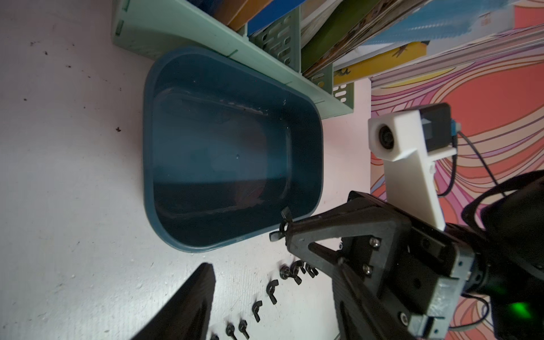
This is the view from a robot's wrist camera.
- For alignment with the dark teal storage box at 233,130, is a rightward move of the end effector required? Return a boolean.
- false
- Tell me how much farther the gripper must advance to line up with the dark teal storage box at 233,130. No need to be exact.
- 0.19 meters
